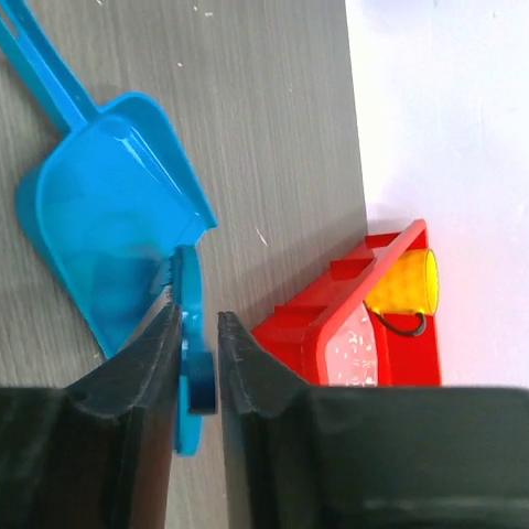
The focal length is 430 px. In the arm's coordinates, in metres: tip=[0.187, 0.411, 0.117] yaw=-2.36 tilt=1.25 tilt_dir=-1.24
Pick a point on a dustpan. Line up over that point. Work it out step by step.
Dustpan: pixel (109, 206)
Going straight down, the gripper lands at: (36, 318)
Error right in the picture ≈ 0.039 m
Error up in the picture ≈ 0.064 m
Picture right, in the arm's axes = (cos(yaw), sin(yaw)) = (cos(-2.36), sin(-2.36)) = (-0.710, -0.704)
Picture up, in the arm's axes = (-sin(yaw), cos(yaw)) = (0.704, -0.710)
Move = error right × picture right + error up × picture up = 0.039 × (-0.710, -0.704) + 0.064 × (0.704, -0.710) = (0.017, -0.073) m
Goal = tip + move = (0.187, 0.411) + (0.017, -0.073) = (0.204, 0.338) m
Length of the move = √(0.017² + (-0.073)²) = 0.075 m
Lined up before moving (within 0.02 m)? 0.075 ≥ 0.02, so no
